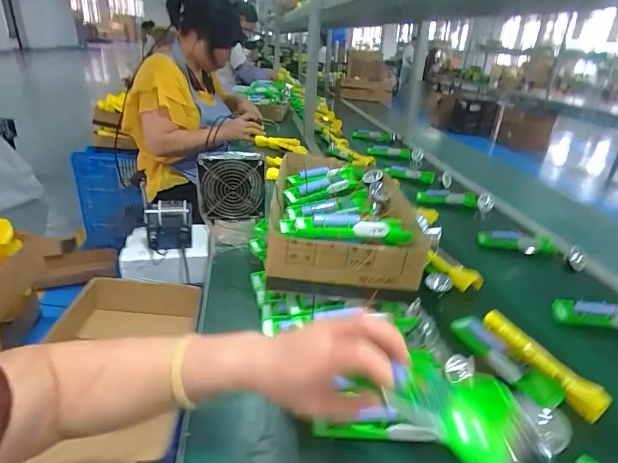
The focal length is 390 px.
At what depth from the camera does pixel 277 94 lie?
83.82 inches

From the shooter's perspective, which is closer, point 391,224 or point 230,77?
point 391,224

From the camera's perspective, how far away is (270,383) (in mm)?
304

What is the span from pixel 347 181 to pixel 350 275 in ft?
1.06

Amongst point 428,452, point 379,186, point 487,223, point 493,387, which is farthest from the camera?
point 487,223

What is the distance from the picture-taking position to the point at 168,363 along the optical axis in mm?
343

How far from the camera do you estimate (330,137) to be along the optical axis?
169.4cm

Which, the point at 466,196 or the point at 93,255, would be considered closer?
the point at 466,196

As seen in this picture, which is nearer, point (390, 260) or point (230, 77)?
point (390, 260)

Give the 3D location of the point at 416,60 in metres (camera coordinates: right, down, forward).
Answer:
(0.491, -0.776, 1.712)

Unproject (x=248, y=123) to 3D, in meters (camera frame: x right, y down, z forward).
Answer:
(-0.228, -0.420, 1.518)

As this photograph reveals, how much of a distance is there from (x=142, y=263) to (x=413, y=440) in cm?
92.1

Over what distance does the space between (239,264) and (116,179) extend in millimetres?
1510

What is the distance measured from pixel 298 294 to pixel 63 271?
1937 mm

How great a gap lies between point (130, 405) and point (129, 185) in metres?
1.80

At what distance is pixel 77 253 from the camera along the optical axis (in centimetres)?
221.1

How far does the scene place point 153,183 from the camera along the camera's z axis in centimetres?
161.5

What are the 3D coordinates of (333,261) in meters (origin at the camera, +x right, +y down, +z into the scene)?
(0.032, 0.038, 0.497)

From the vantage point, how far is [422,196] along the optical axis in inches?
43.17

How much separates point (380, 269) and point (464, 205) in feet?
2.29

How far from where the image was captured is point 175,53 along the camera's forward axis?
1489mm

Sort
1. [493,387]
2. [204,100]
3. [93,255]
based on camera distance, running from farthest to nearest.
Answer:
1. [93,255]
2. [204,100]
3. [493,387]

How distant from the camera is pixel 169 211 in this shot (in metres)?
1.06
